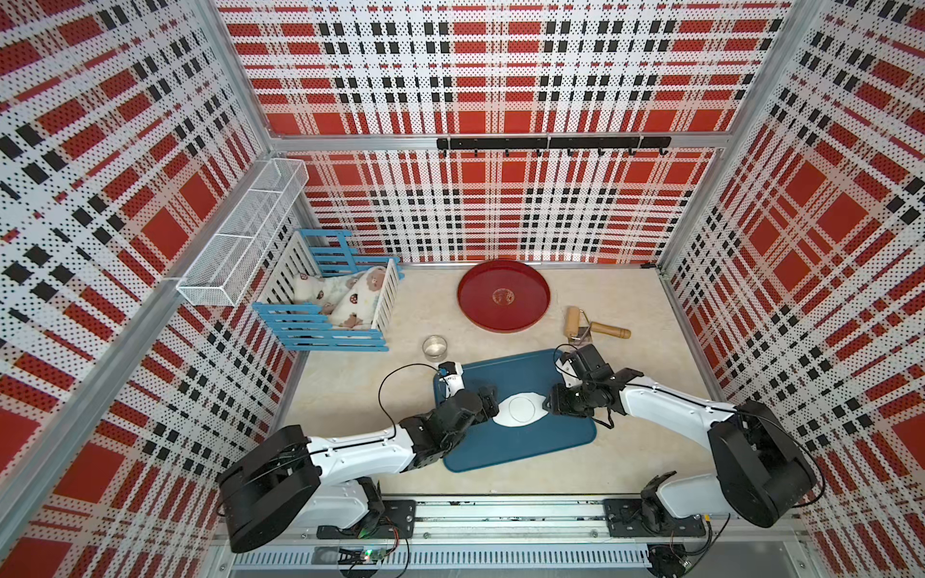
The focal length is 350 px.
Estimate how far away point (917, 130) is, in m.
0.546
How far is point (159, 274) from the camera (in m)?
0.619
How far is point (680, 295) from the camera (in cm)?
119.5
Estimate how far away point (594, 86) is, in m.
0.830
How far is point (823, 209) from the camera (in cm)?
69.3
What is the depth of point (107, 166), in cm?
53.7
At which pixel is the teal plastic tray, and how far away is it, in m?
(438, 393), 0.934 m
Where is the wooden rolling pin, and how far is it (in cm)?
(577, 325), 105.3 cm
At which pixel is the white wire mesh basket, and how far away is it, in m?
(220, 272), 0.704 m
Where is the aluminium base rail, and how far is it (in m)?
(424, 532), 0.732 m
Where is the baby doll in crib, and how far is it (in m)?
(349, 300), 1.058 m
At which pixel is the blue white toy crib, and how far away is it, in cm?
(314, 294), 105.4 cm
